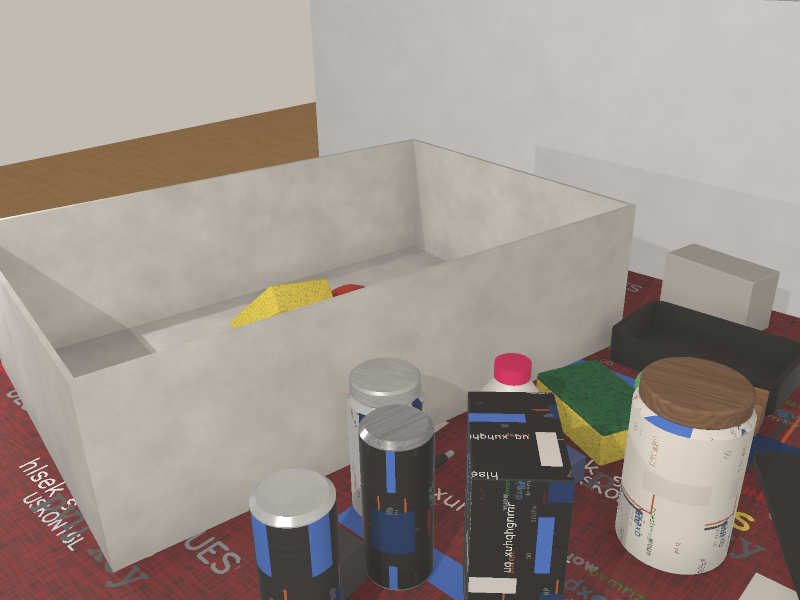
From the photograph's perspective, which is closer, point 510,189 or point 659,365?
point 659,365

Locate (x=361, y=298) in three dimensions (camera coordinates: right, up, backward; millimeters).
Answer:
(-32, 1, -640)

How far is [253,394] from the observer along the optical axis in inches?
23.86

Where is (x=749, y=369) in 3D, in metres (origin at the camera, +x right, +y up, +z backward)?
(0.385, -0.077, -0.835)

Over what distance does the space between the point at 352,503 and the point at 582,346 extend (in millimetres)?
351

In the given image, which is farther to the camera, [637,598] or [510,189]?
[510,189]

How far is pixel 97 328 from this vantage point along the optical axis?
3.031ft

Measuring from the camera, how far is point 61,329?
898 mm

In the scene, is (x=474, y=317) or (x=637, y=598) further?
(x=474, y=317)

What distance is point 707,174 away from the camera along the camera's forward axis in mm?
1093

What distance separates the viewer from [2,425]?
76.5cm

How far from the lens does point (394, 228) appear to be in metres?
1.15

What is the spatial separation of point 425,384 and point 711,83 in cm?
64.3

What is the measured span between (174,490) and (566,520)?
31.6 cm

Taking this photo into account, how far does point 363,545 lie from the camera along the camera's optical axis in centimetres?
55.4

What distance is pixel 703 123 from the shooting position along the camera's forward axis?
1.07 metres

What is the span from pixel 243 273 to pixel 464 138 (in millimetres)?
543
